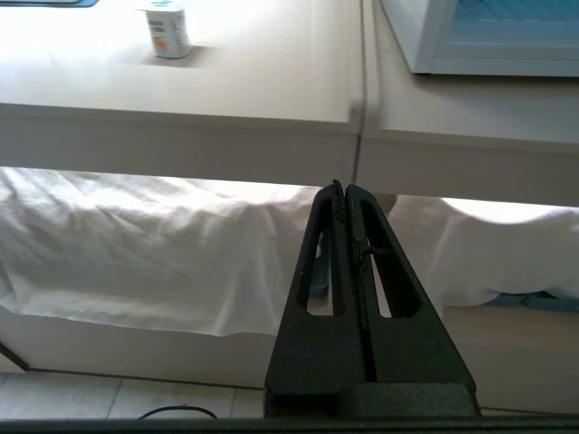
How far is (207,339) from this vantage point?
0.88 m

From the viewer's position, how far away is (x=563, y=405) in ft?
3.16

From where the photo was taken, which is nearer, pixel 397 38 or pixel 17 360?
pixel 397 38

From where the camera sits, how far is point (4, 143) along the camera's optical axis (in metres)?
0.51

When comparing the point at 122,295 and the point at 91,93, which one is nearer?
the point at 91,93

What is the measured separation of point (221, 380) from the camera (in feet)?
3.51

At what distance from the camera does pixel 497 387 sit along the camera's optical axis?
92.5cm

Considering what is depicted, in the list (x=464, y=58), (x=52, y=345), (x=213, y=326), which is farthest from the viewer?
(x=52, y=345)

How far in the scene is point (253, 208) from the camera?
28.84 inches

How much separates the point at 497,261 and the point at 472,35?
17.07 inches

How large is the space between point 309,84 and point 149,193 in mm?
459

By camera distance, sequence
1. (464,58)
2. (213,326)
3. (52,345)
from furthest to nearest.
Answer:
(52,345), (213,326), (464,58)

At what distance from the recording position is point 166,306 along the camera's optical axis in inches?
32.74

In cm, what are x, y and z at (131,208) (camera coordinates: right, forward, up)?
(-30.8, 79.2, 1.6)

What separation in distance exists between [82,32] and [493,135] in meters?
0.58

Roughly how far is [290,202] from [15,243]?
0.58m

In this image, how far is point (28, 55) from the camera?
542 mm

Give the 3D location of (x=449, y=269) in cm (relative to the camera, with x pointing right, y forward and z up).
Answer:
(30.8, 74.2, -10.1)

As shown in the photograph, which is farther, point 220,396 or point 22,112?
point 220,396

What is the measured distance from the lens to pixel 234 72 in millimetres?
505

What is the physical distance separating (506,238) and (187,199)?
1.978ft

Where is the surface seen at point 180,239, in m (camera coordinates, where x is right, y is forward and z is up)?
(-0.209, 0.777, -0.044)

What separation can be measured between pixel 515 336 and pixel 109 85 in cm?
84.2
